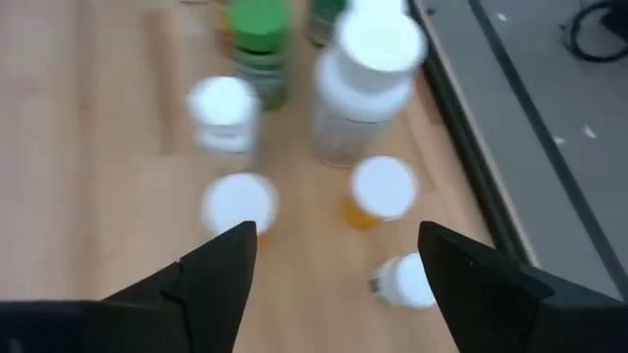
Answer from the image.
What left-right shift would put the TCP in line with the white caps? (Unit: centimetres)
3.8 cm right
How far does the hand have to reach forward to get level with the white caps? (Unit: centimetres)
~10.6 cm
